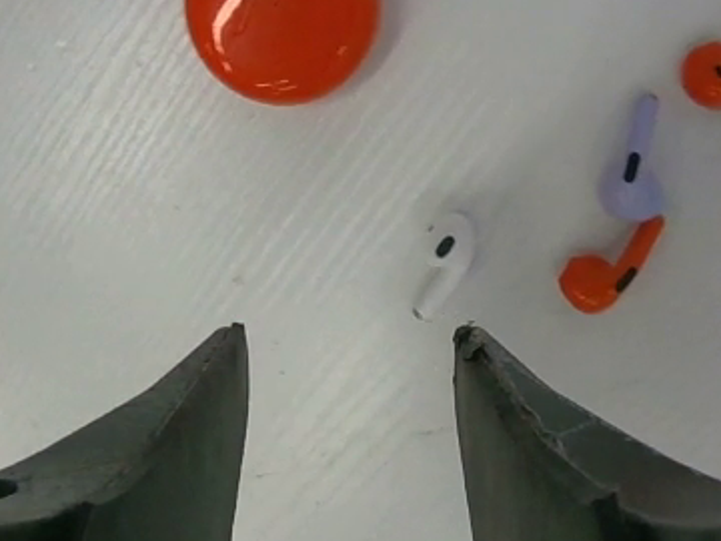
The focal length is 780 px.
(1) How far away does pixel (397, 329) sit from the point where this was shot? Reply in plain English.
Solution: Depth: 22.7cm.
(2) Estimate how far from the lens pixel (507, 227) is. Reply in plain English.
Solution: Its depth is about 21.5cm.
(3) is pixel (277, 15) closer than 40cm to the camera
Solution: Yes
